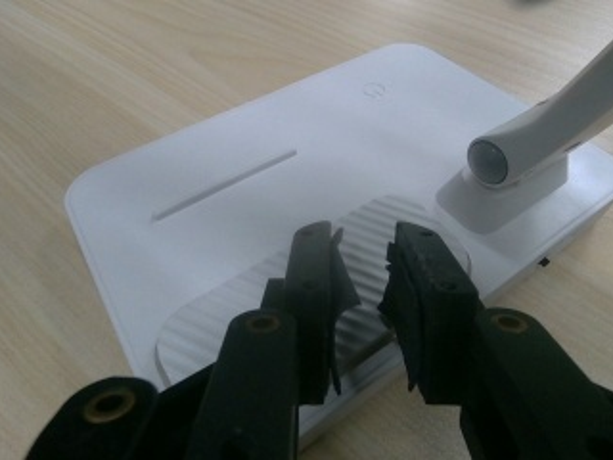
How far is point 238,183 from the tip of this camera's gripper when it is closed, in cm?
4.8

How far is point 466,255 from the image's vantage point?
10.0 centimetres

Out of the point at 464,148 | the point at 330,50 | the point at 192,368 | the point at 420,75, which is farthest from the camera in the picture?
the point at 330,50

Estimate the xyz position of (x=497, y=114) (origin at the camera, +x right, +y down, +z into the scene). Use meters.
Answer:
(0.074, -0.045, 0.159)

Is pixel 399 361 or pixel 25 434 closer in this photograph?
pixel 399 361

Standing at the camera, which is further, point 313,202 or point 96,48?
point 96,48

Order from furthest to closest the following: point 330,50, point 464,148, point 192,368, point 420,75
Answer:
point 330,50
point 420,75
point 464,148
point 192,368

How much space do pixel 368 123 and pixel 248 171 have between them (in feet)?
0.17

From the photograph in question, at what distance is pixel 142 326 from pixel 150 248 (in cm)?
2.6

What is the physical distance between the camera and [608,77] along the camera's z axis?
0.08 meters

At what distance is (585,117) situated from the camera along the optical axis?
0.08 metres

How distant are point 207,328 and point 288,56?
0.17 m

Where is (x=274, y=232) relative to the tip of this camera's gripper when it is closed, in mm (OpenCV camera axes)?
(-22, -6, 4)

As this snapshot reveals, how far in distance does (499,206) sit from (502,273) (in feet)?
0.06

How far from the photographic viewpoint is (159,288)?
10.3cm

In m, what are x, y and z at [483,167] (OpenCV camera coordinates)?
(0.041, -0.015, 0.095)

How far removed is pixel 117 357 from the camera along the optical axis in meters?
0.13

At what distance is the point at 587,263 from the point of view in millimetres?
139

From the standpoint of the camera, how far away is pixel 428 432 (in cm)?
11.0

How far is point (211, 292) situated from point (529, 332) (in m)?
0.07

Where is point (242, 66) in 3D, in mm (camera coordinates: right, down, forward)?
(-33, -84, 215)

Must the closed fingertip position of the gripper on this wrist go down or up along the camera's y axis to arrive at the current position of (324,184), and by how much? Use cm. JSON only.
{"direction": "up", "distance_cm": 2.1}

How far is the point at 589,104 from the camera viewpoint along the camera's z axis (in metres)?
0.08

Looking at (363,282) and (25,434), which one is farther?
(25,434)

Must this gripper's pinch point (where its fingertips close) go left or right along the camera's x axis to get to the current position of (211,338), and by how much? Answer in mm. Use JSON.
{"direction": "left", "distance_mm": 34}

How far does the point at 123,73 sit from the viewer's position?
215 mm

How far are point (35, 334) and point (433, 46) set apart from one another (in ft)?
0.72
